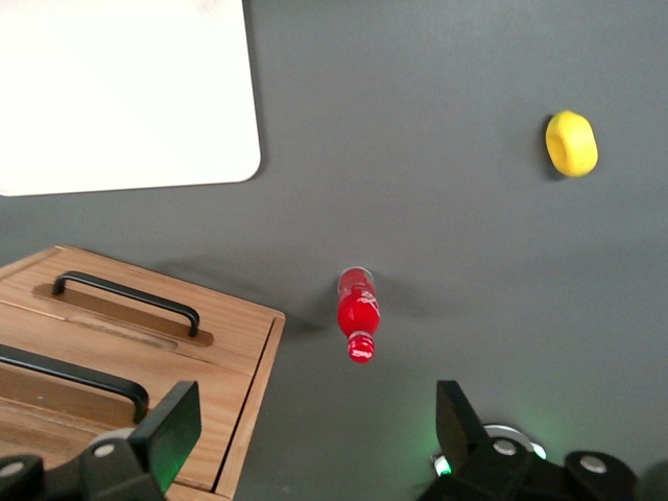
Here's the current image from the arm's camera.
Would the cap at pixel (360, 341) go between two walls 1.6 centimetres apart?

Nope

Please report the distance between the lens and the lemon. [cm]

48

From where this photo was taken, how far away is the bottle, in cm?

47

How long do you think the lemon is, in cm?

8

